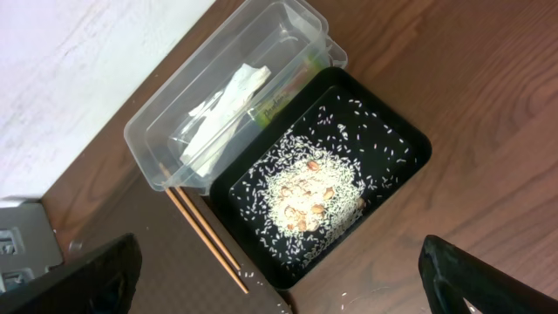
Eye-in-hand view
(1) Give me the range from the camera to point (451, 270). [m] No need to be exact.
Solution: 0.08 m.
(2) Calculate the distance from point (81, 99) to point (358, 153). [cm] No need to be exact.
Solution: 51 cm.
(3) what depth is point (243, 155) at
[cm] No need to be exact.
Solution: 44 cm.
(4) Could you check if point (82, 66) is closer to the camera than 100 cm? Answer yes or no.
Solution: Yes.
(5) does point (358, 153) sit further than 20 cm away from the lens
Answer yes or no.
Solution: Yes.
